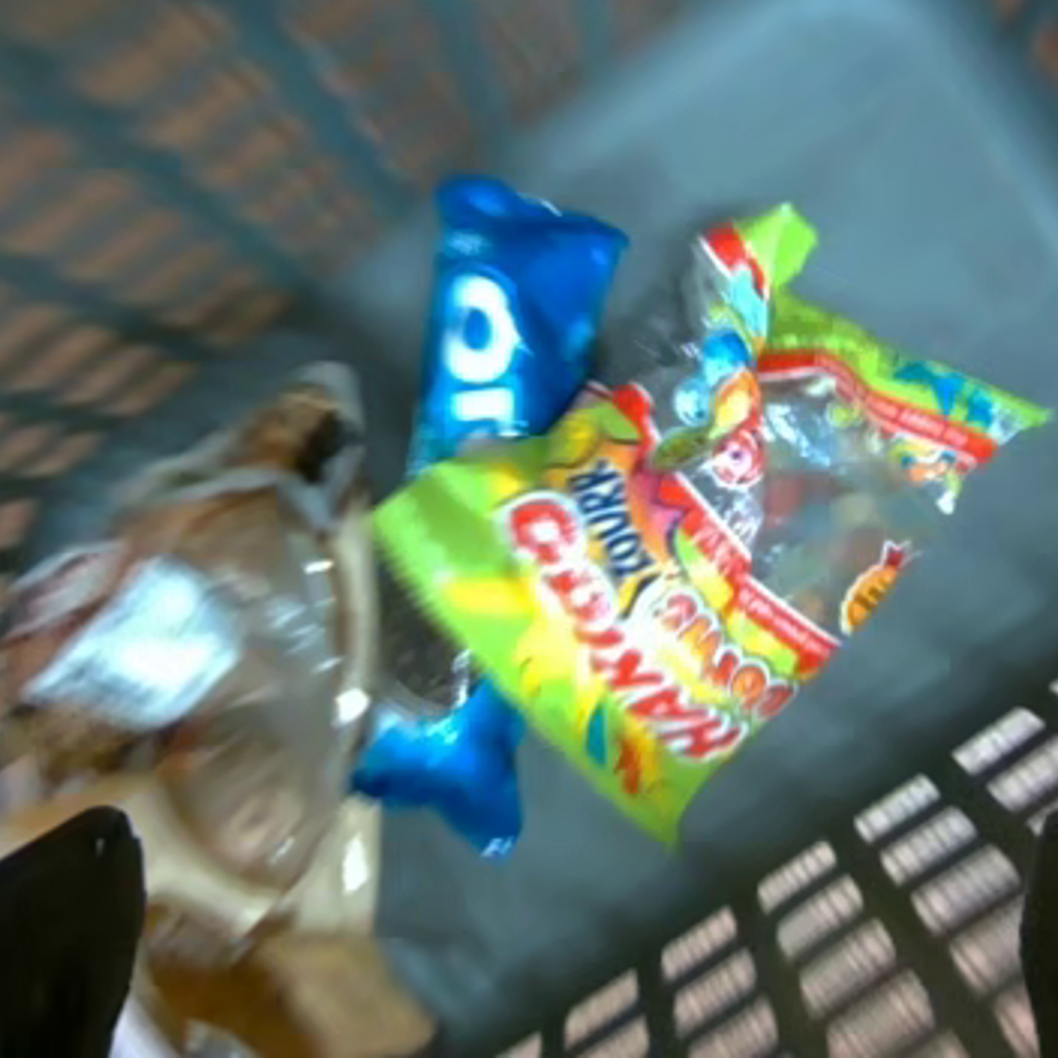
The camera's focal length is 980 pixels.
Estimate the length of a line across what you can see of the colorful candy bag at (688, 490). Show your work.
True size ≈ 15.2 cm
Endpoints: (508, 693), (842, 318)
Size in pixels = √((842 − 508)² + (693 − 318)²) = 502 px
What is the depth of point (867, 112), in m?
0.31
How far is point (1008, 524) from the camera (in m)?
0.31
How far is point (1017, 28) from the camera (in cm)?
28.3
